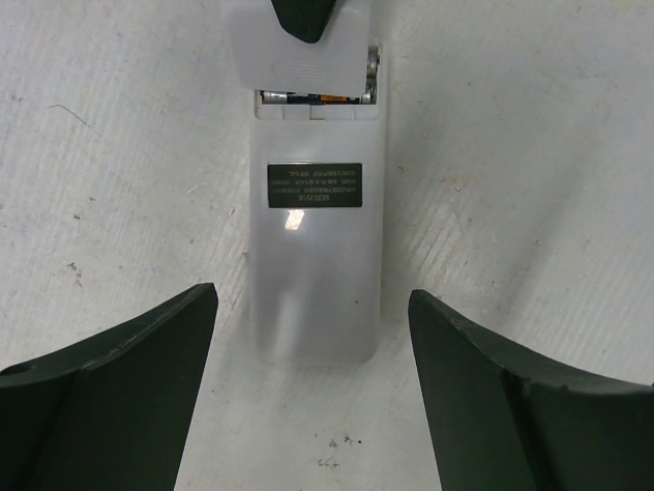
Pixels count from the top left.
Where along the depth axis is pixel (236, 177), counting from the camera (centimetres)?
17.8cm or so.
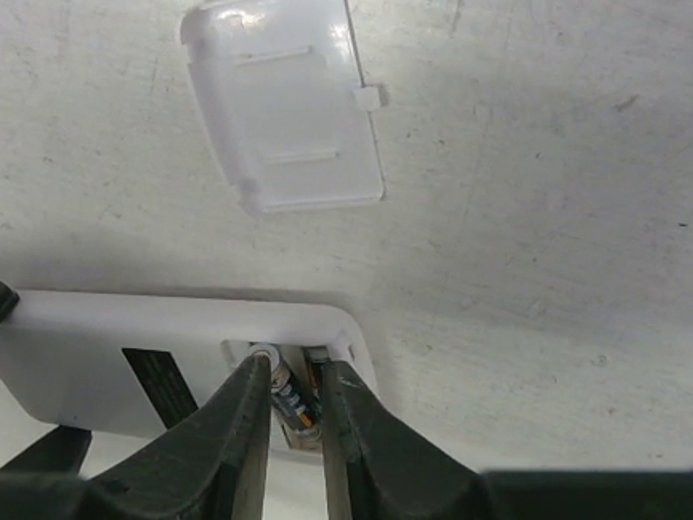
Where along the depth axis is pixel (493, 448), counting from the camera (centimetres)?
18.5cm or so.
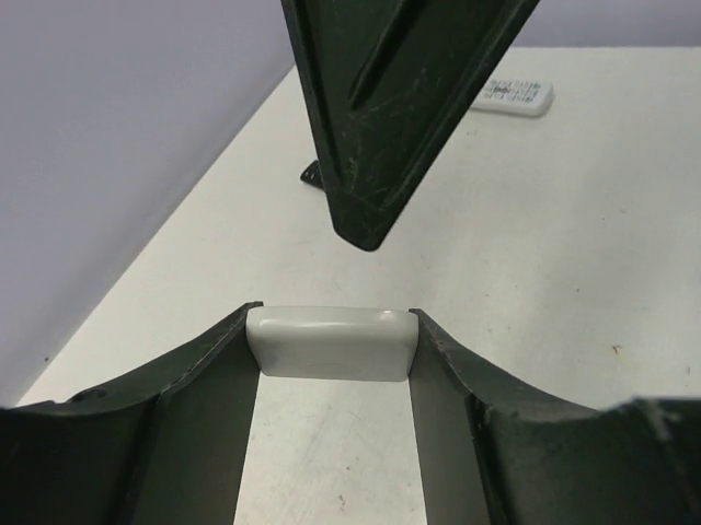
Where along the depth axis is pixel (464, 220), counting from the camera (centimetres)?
47.7cm or so.
